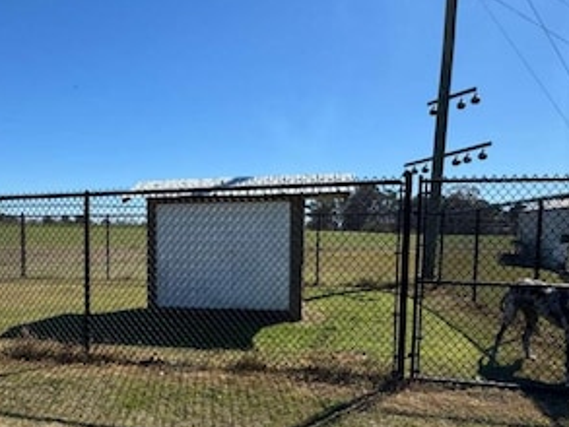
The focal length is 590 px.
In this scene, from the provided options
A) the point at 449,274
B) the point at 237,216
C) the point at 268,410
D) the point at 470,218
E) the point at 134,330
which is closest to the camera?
the point at 268,410

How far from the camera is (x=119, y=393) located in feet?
15.6

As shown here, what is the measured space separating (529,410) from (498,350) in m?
2.33

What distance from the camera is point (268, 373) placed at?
18.5 feet

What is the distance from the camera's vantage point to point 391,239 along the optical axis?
358 inches

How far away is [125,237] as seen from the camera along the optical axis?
18239mm

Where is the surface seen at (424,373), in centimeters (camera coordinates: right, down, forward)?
(129, 156, 583)

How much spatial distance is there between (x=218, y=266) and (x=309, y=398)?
5151 millimetres

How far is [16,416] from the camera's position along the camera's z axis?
4.04m

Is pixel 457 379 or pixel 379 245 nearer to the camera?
pixel 457 379

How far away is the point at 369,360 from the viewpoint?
20.3 feet

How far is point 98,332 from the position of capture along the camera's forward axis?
7526mm

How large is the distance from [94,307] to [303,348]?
15.1 ft

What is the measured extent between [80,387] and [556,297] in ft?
14.6

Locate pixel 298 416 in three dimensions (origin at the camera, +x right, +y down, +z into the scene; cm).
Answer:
(9, 156, 444)

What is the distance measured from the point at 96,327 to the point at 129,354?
217cm

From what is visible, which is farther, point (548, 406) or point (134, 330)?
point (134, 330)

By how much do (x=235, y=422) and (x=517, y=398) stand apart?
8.11 feet

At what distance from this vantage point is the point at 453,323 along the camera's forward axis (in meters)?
9.35

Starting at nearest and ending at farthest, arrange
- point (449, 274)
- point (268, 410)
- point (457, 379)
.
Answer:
point (268, 410), point (457, 379), point (449, 274)

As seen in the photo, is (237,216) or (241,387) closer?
(241,387)

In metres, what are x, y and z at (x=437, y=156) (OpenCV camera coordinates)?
(3.62, -1.30, 15.66)

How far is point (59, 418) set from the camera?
13.3 ft
